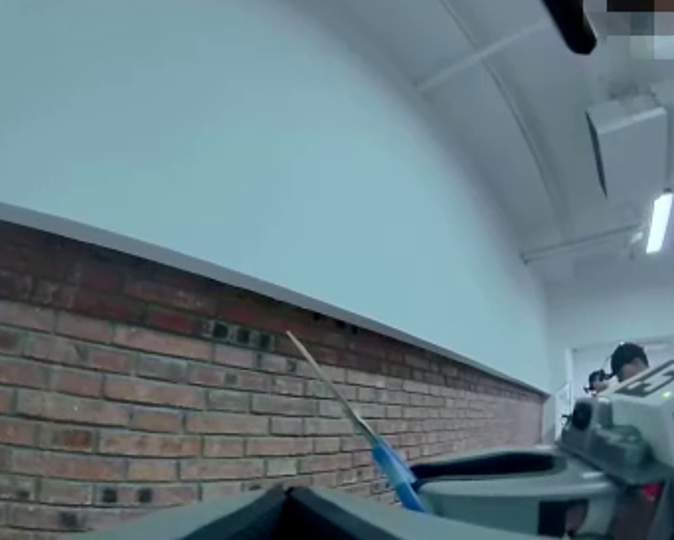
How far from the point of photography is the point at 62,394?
40.6 cm

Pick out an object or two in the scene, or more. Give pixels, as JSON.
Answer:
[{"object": "scissors", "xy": [352, 404]}]

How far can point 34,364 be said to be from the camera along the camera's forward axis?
38.7 centimetres

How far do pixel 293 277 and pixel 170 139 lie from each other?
1.420ft

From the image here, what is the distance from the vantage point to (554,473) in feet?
0.372

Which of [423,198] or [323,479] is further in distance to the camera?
[423,198]

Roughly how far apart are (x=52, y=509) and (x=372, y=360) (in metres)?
1.085

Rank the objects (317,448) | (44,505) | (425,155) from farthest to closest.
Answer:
1. (425,155)
2. (317,448)
3. (44,505)

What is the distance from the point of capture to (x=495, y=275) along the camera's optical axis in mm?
2272

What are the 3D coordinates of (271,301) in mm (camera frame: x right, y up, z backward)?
(-189, -89, -856)

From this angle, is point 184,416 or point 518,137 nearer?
point 184,416

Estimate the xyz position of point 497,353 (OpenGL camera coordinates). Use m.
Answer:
(1.133, -0.528, -1.947)

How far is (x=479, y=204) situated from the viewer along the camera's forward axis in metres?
2.396

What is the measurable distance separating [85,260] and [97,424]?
36.1 centimetres

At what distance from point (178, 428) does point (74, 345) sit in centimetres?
30.1

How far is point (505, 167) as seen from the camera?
273.7 cm

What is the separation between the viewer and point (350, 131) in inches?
46.31

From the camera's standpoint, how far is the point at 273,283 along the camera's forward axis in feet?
2.302
